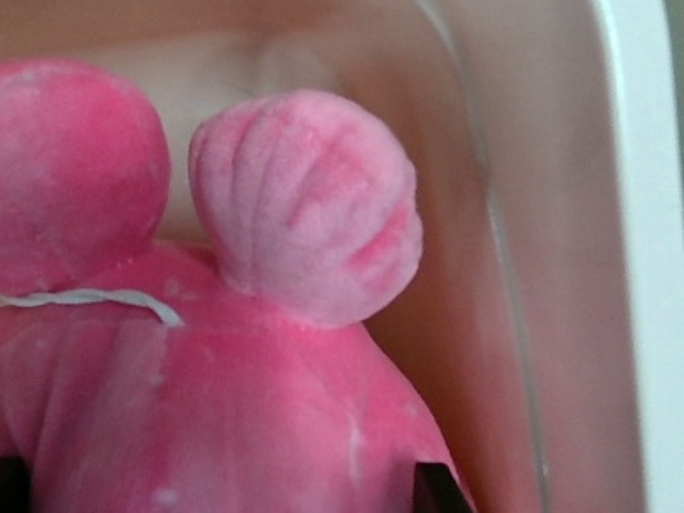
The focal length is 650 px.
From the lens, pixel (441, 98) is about 7.0in away.
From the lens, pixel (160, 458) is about 5.2in away.
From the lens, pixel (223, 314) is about 6.0in away.
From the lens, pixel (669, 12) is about 10.5in away.
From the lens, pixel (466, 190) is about 7.0in away.
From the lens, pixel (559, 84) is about 5.2in away.
